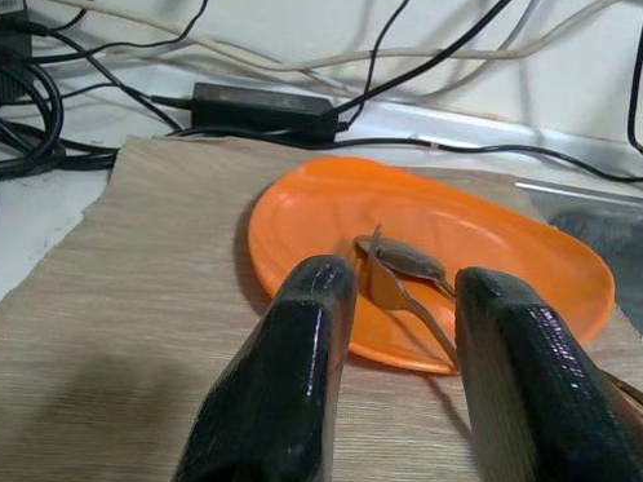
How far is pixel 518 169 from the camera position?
0.534 metres

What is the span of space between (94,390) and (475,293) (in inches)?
6.80

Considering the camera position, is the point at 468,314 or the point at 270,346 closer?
the point at 270,346

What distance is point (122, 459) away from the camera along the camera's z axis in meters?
0.185

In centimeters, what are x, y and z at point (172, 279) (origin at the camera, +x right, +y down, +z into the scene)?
(-7.6, 2.0, 27.6)

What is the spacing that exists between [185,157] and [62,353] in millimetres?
197

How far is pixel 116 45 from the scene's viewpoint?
1.622 feet

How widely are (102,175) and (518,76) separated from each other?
1.358 feet

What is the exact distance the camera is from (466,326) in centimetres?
9.4

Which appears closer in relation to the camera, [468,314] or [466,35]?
[468,314]

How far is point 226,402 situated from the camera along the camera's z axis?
63 mm

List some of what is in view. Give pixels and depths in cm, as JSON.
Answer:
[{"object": "plate", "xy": [457, 251], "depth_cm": 34.2}]

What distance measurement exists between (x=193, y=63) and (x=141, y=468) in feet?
1.354

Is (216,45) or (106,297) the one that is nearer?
(106,297)

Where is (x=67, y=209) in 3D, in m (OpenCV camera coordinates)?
(-0.155, -0.019, 0.331)

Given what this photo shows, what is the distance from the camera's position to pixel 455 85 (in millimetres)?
538

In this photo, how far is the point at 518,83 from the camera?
0.539 metres

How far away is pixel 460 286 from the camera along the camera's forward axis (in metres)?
0.097
